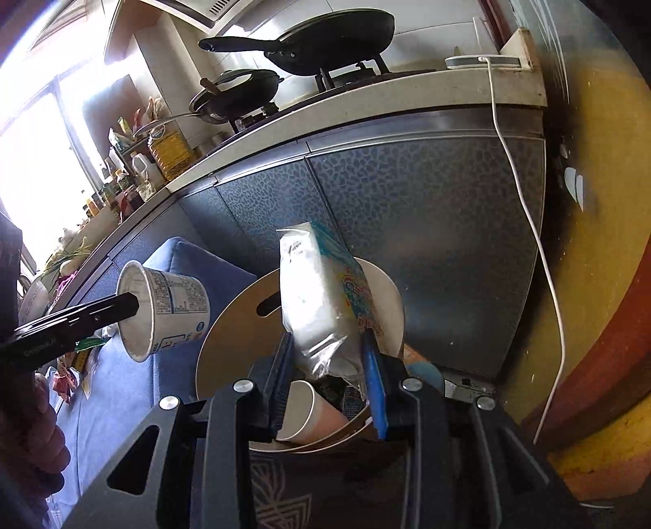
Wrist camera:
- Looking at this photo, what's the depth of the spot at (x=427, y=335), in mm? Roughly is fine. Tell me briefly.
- 570 millimetres.
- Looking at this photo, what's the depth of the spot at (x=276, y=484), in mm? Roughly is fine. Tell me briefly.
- 161 millimetres.
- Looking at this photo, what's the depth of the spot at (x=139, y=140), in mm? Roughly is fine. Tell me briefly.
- 886 millimetres.
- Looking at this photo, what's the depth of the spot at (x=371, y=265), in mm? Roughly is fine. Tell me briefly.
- 233 millimetres.
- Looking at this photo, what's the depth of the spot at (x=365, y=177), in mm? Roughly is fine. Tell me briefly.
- 363 millimetres.
